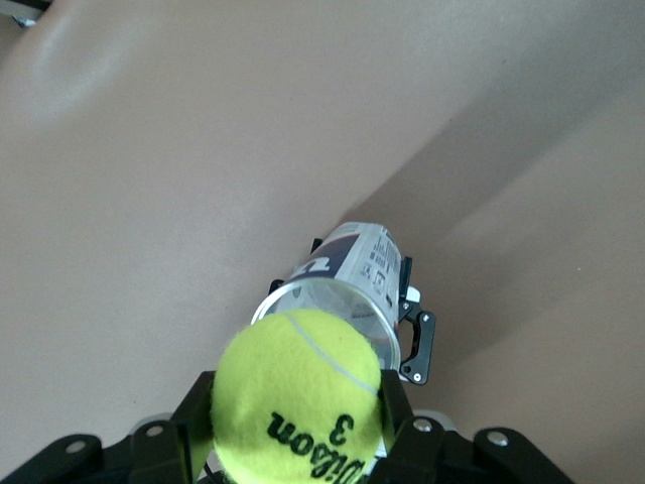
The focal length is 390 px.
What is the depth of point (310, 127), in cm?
36.6
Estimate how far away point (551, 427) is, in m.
0.42
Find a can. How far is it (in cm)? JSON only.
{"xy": [348, 279], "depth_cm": 18.4}
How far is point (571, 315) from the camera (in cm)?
38.2
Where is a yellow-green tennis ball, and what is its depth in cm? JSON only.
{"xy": [296, 408], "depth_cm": 12.1}
